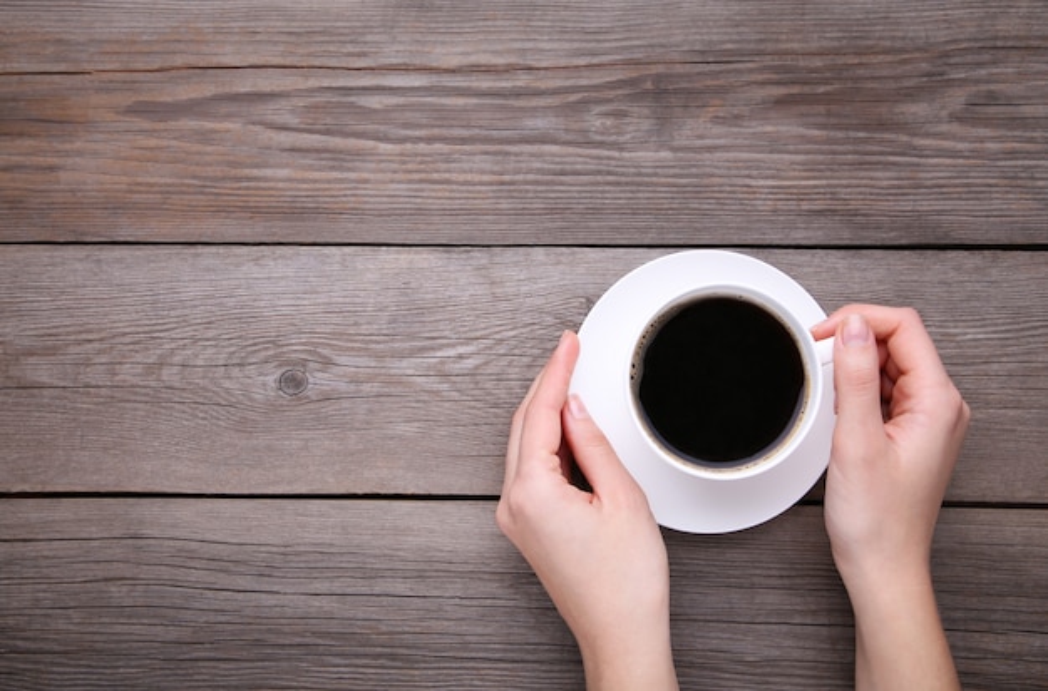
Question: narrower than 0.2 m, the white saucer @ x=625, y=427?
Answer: yep

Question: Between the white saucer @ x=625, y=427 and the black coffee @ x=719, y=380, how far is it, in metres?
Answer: about 0.052 m

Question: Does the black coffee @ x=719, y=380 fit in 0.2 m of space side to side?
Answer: yep

